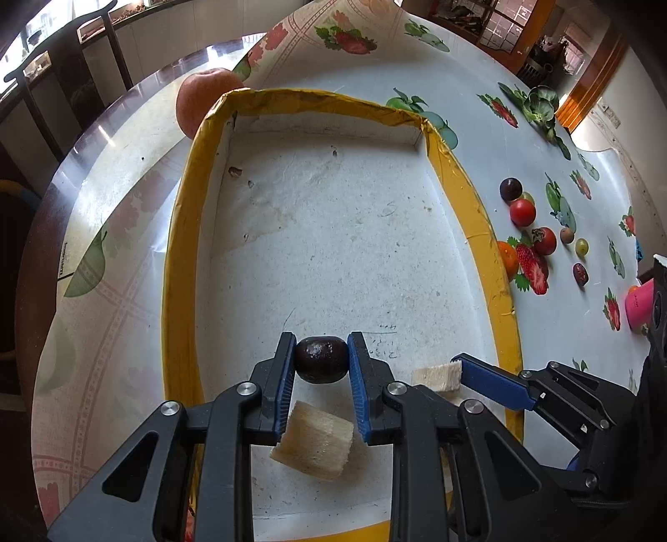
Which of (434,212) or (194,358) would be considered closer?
(194,358)

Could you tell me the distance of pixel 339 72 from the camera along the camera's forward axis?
9.67 inches

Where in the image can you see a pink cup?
[637,303]

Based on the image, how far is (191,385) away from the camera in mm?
99

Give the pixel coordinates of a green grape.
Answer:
[581, 247]

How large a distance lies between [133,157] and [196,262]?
0.230 meters

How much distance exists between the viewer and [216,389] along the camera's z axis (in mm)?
124

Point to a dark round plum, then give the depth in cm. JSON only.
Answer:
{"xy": [322, 359], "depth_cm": 10.9}

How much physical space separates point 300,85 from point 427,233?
22.0 cm

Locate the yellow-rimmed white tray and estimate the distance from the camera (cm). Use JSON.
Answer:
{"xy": [183, 234], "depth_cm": 11.5}

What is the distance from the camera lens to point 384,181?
0.199m

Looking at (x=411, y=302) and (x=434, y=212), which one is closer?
(x=411, y=302)

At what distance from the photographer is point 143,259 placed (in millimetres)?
152

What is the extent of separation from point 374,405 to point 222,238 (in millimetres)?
135

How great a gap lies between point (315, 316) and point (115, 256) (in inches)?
5.68

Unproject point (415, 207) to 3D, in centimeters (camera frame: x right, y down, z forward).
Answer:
(7.7, -5.4, 19.3)

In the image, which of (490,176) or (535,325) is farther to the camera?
(490,176)

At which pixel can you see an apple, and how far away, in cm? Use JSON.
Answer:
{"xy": [202, 98], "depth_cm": 16.0}

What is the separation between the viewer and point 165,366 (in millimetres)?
85

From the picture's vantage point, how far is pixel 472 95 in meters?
0.260

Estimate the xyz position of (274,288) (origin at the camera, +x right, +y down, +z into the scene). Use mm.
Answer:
(-28, 9, 153)

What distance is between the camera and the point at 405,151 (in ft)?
0.714
